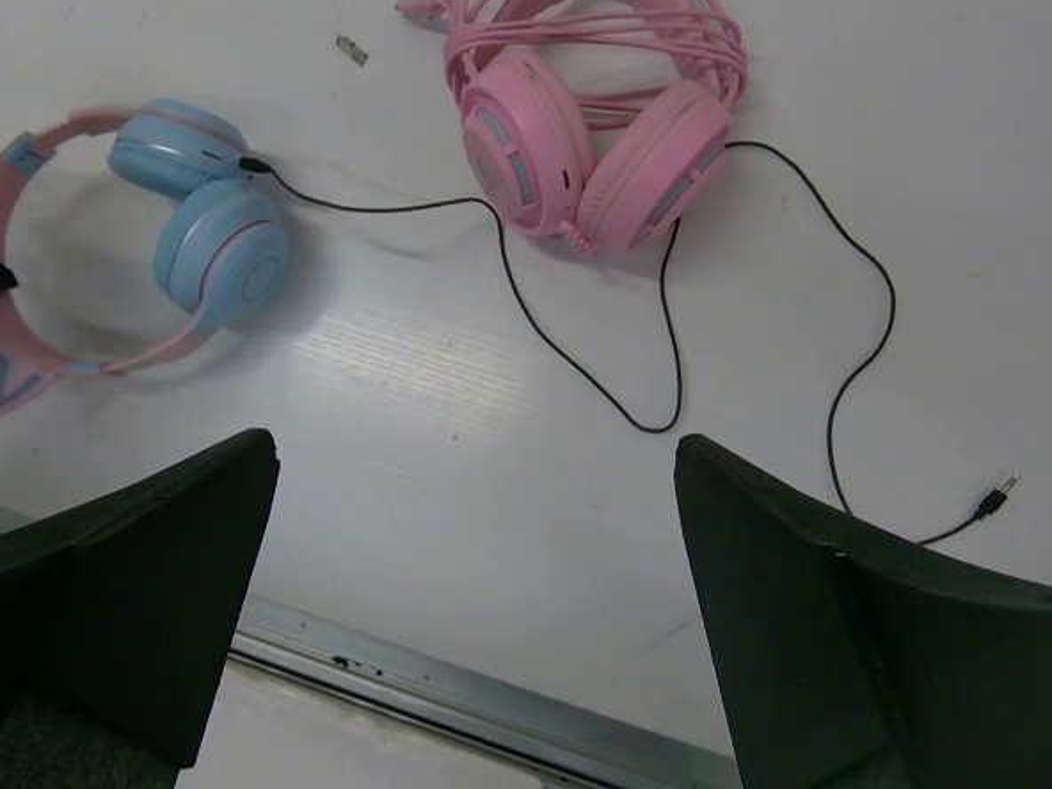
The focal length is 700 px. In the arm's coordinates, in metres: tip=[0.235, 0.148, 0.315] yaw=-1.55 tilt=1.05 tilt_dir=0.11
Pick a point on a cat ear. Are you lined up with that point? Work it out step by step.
Cat ear: at (18, 381)
Spot straight below the gripper: (568, 467)
Gap right in the image ≈ -0.343 m
Gap up in the image ≈ 0.052 m
Image right, in the arm's axes = (cos(yaw), sin(yaw)) = (cos(-1.55), sin(-1.55)) = (0.021, -1.000)
Image up, in the arm's axes = (-sin(yaw), cos(yaw)) = (1.000, 0.021)
Move = gap right · image right + gap up · image up = -0.343 · (0.021, -1.000) + 0.052 · (1.000, 0.021) = (0.045, 0.344) m
Goal = tip + move = (0.235, 0.148) + (0.045, 0.344) = (0.280, 0.492) m
Distance to move = √(0.045² + 0.344²) = 0.347 m
Lined up (within 0.02 m)? 0.347 ≥ 0.02, so no
